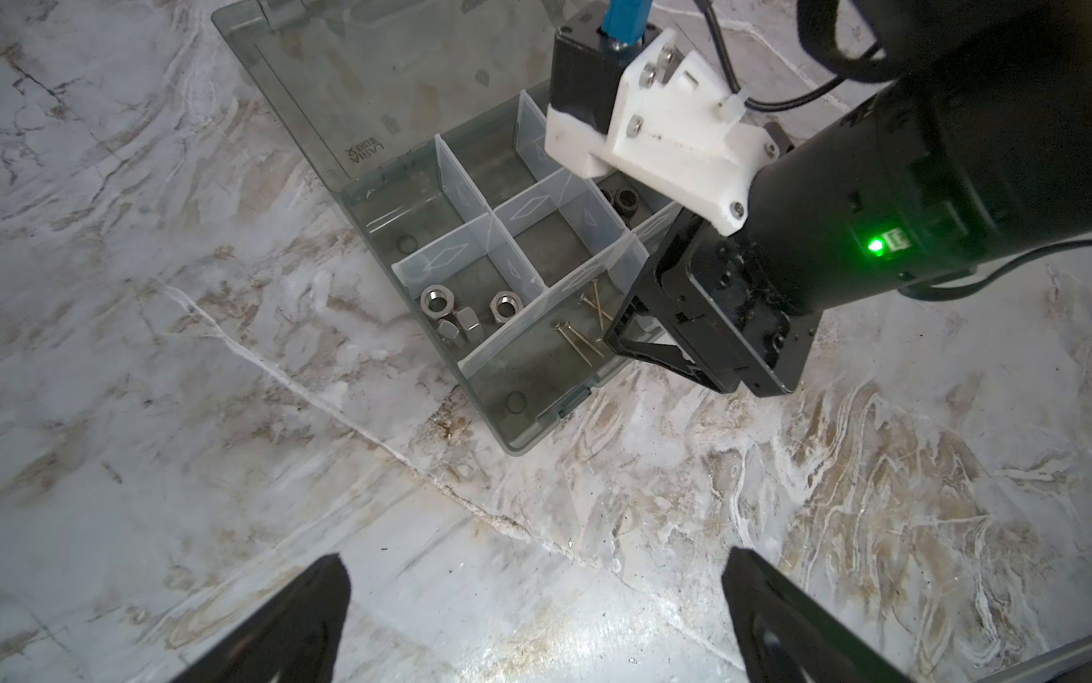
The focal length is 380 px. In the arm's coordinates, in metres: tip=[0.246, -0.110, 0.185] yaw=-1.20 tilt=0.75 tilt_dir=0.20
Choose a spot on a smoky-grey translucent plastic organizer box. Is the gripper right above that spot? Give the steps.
Smoky-grey translucent plastic organizer box: at (529, 214)
Spot straight below the gripper: (494, 511)
Gap right in the image ~ 0.020 m
Gap up in the image ~ 0.204 m
Image right, in the arm's axes = (cos(yaw), sin(yaw)) = (cos(-1.20), sin(-1.20)) = (0.362, -0.932)
Image up, in the arm's axes = (-sin(yaw), cos(yaw)) = (0.932, 0.362)
Move = gap right * image right + gap up * image up = 0.020 * (0.362, -0.932) + 0.204 * (0.932, 0.362) = (0.197, 0.055) m
Target = tip + move = (0.246, -0.110) + (0.197, 0.055) = (0.443, -0.055) m
Distance to move = sqrt(0.197**2 + 0.055**2) = 0.205 m
Lined up (within 0.02 m)? 0.205 >= 0.02, so no
